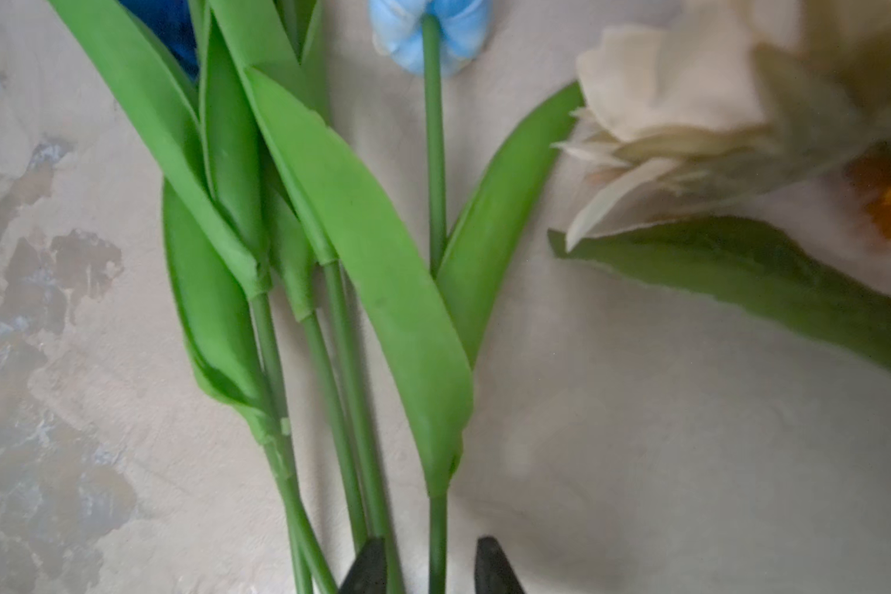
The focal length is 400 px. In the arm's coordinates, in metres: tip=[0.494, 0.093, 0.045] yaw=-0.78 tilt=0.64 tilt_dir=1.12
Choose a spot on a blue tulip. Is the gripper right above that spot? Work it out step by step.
Blue tulip: pixel (470, 17)
Where the gripper would land: (439, 544)
Offset right in the image ≈ 0.014 m
Offset up in the image ≈ 0.132 m
Image right, in the arm's axes = (cos(yaw), sin(yaw)) = (cos(-0.78), sin(-0.78)) = (0.711, -0.703)
Image up, in the arm's axes = (-sin(yaw), cos(yaw)) = (0.703, 0.711)
Move = offset right · image right + offset up · image up = 0.014 · (0.711, -0.703) + 0.132 · (0.703, 0.711) = (0.103, 0.084) m
Target = tip + move = (0.494, 0.093) + (0.103, 0.084) = (0.597, 0.177) m
Length of the move = √(0.103² + 0.084²) = 0.133 m
Lined up (within 0.02 m)? 0.133 ≥ 0.02, so no
